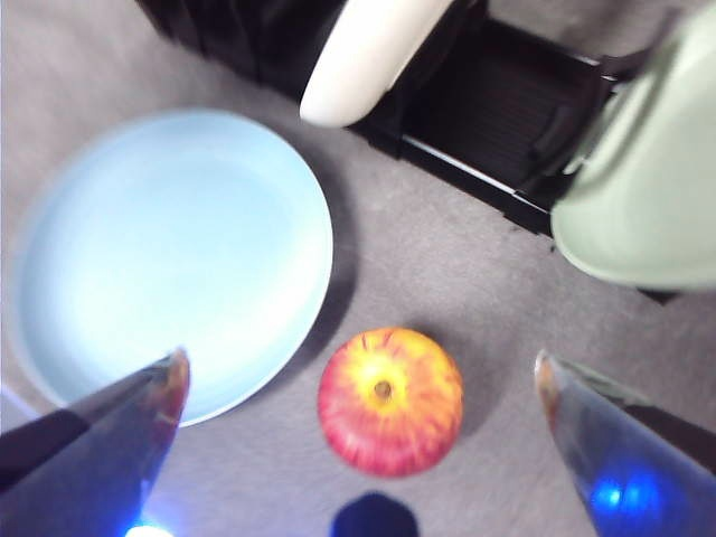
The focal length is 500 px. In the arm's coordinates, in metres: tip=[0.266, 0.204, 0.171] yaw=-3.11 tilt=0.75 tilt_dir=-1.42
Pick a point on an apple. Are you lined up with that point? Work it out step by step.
Apple: at (388, 402)
Where the gripper would land if lowered vertically: (386, 404)
Error right in the image: about 0.001 m
Error up in the image: about 0.002 m
Image right, in the arm's axes = (cos(yaw), sin(yaw)) = (cos(-3.11), sin(-3.11)) = (-1.000, -0.032)
Image up, in the arm's axes = (-sin(yaw), cos(yaw)) = (0.032, -1.000)
Move = error right * image right + error up * image up = 0.001 * (-1.000, -0.032) + 0.002 * (0.032, -1.000) = (-0.001, -0.002) m
Goal = tip + move = (0.266, 0.204) + (-0.001, -0.002) = (0.265, 0.202) m
Distance to move = sqrt((-0.001)^2 + (-0.002)^2) = 0.002 m
Lined up (within 0.02 m)? 0.002 < 0.02, so yes
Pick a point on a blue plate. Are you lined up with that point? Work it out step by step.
Blue plate: at (167, 263)
Where the gripper would land if lowered vertically: (386, 404)
Error right in the image: about -0.142 m
Error up in the image: about 0.094 m
Image right, in the arm's axes = (cos(yaw), sin(yaw)) = (cos(-3.11), sin(-3.11)) = (-1.000, -0.032)
Image up, in the arm's axes = (-sin(yaw), cos(yaw)) = (0.032, -1.000)
Move = error right * image right + error up * image up = -0.142 * (-1.000, -0.032) + 0.094 * (0.032, -1.000) = (0.145, -0.089) m
Goal = tip + move = (0.266, 0.204) + (0.145, -0.089) = (0.411, 0.115) m
Distance to move = sqrt(0.145^2 + (-0.089)^2) = 0.170 m
Lined up (within 0.02 m)? 0.170 >= 0.02, so no
